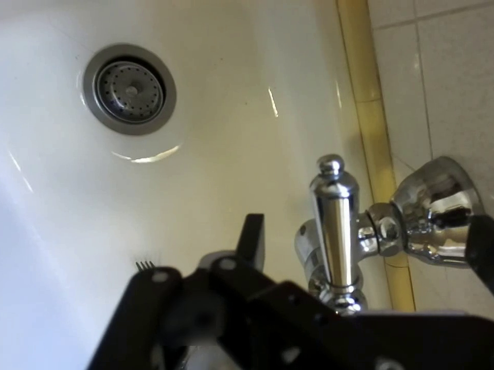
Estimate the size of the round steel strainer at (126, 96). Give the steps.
Real span ≈ 8.0 cm
Edge pixels: (116, 118), (142, 65)
Apparent span = √((142 − 116)² + (118 − 65)²) = 59 px
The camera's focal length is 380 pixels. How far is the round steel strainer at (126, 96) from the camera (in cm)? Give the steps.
Depth = focal length × real span / apparent span = 380 × 8.0 / 59 = 51.5 cm
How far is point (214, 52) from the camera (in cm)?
50.6
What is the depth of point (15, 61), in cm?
47.9
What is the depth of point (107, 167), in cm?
53.9
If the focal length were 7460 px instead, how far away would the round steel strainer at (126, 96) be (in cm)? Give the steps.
Depth = focal length × real span / apparent span = 7460 × 8.0 / 59 = 1011.5 cm
